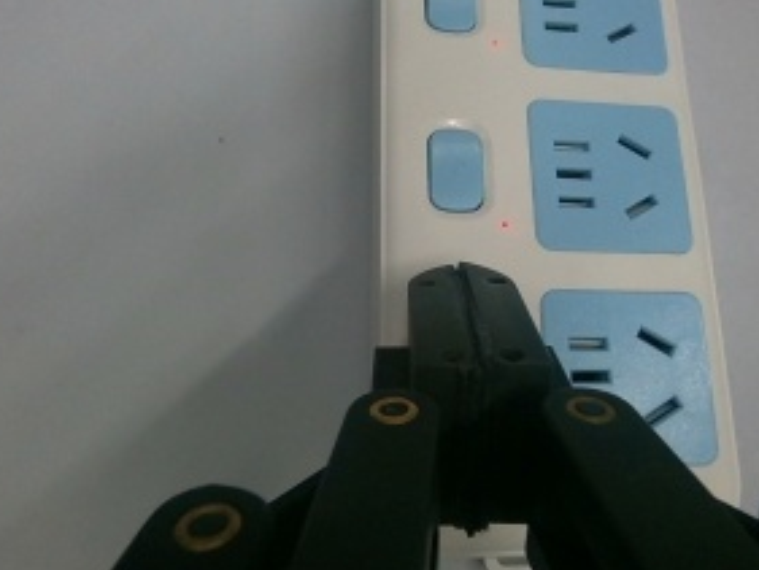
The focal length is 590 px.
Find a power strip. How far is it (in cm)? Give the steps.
Pixel: (538, 166)
Edges: (379, 228), (706, 228)
Size in pixels = 706 − 379 = 327 px
Real size ≈ 7.0 cm
Depth = focal length × real size / size in pixels = 590 × 7.0 / 327 = 12.6 cm
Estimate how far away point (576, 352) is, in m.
0.116
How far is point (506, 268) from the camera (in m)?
0.119
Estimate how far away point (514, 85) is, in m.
0.130
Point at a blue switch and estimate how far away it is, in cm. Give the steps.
Pixel: (452, 144)
Edges: (430, 171), (482, 171)
Size in pixels = 482 − 430 = 52 px
Real size ≈ 1.1 cm
Depth = focal length × real size / size in pixels = 590 × 1.1 / 52 = 12.5 cm
